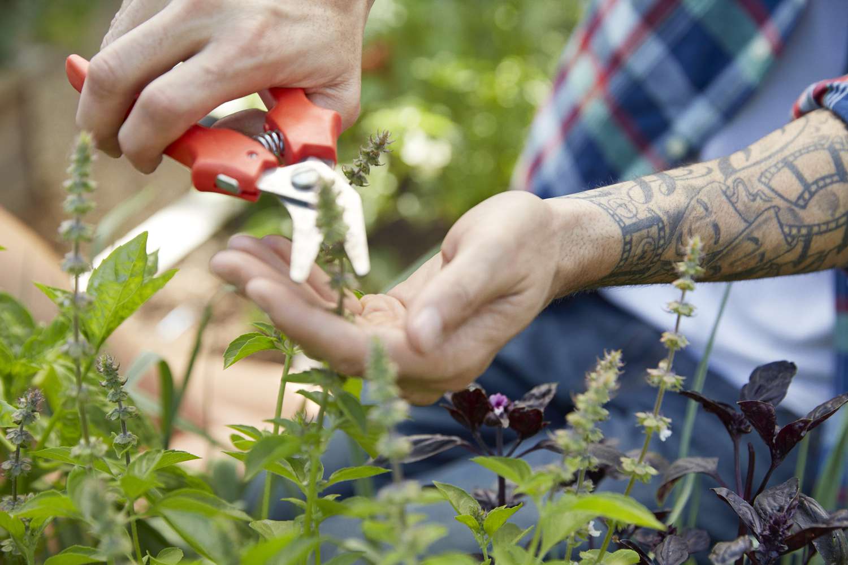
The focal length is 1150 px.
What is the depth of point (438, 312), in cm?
52.4
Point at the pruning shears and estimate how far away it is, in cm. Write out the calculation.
Pixel: (274, 167)
Edges: (73, 55), (363, 223)
Apparent span = √((363 − 73)² + (223 − 55)²) = 335 px
Actual span ≈ 17.8 cm
Distance from the camera = focal length × actual span / apparent span = 1150 × 17.8 / 335 = 61.1 cm
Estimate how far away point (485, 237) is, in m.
0.549
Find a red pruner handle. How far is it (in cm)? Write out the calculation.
Pixel: (207, 152)
Edges: (64, 69), (256, 181)
Apparent span = √((256 − 64)² + (181 − 69)²) = 222 px
Actual span ≈ 11.8 cm
Distance from the camera = focal length × actual span / apparent span = 1150 × 11.8 / 222 = 61.1 cm
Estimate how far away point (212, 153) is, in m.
0.613
